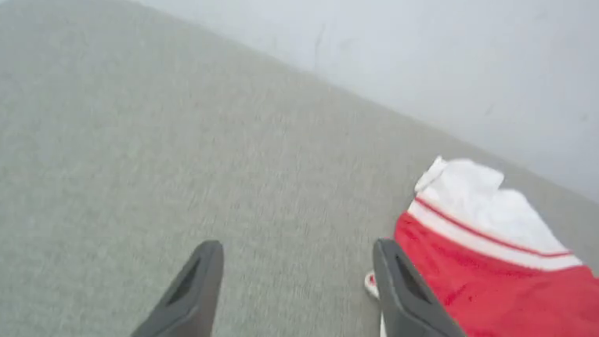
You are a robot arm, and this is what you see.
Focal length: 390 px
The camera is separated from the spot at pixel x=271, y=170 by twenty-seven centimetres.
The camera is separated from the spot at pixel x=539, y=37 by forty-eight centimetres.
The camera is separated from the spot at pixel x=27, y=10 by thirty-four centimetres.
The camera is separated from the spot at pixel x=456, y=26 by fifty centimetres.
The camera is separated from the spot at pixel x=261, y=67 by thirty-nine centimetres.
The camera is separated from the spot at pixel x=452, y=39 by fifty-one centimetres.
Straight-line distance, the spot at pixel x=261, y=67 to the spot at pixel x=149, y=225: twenty-three centimetres.
